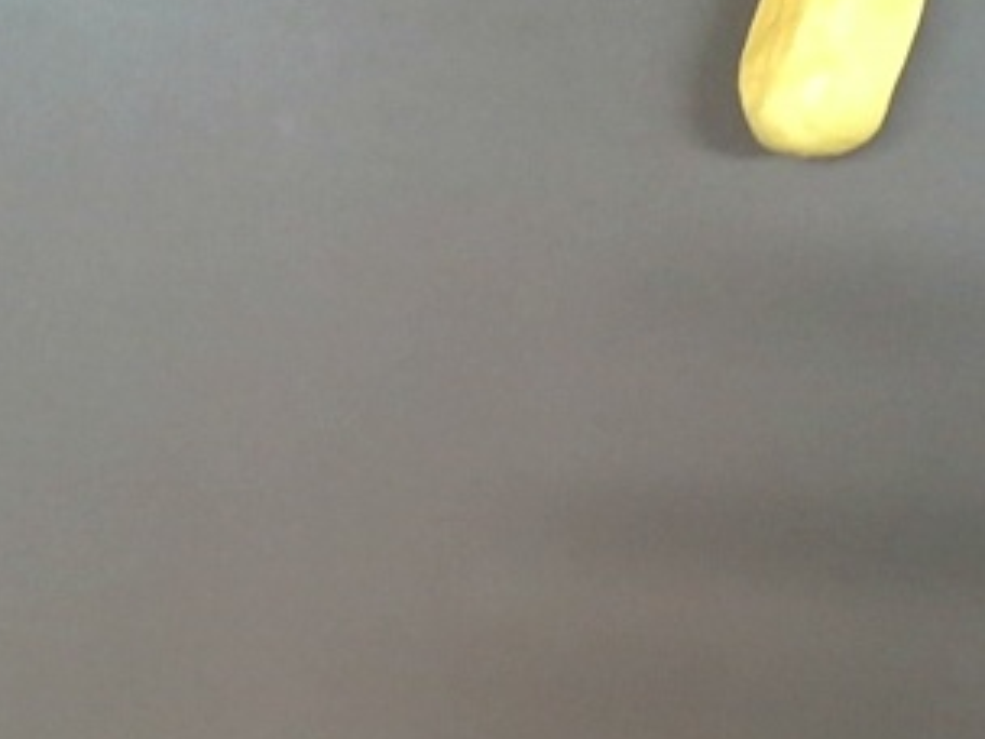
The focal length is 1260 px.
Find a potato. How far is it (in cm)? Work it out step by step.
Pixel: (827, 27)
Edges: (755, 5), (910, 55)
Apparent size = √((910 - 755)² + (55 - 5)²) = 163 px
Actual size ≈ 6.2 cm
Distance from the camera = focal length · actual size / apparent size = 1260 · 6.2 / 163 = 47.9 cm
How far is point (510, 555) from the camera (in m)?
0.584
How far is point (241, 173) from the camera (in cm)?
53.6
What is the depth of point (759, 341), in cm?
54.8
